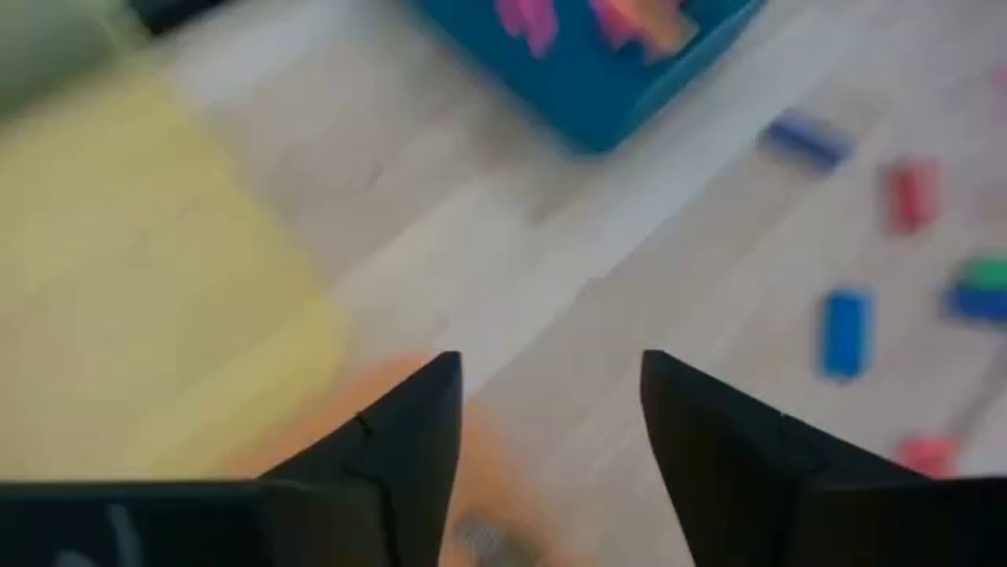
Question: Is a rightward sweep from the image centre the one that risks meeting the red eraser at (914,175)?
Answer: Yes.

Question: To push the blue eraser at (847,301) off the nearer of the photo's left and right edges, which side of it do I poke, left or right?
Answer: Left.

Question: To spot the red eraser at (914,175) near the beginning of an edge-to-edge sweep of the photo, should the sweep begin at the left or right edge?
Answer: Right.

